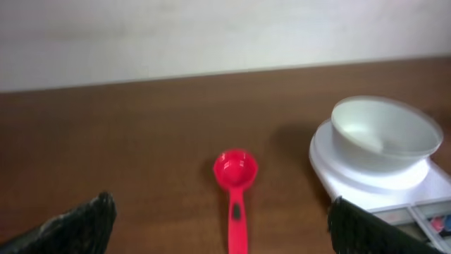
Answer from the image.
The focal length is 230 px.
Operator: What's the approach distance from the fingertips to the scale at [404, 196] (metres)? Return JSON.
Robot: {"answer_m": 0.140}
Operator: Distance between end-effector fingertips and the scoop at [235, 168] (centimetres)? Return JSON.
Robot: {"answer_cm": 23.8}
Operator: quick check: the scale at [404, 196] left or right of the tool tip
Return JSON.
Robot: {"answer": "right"}
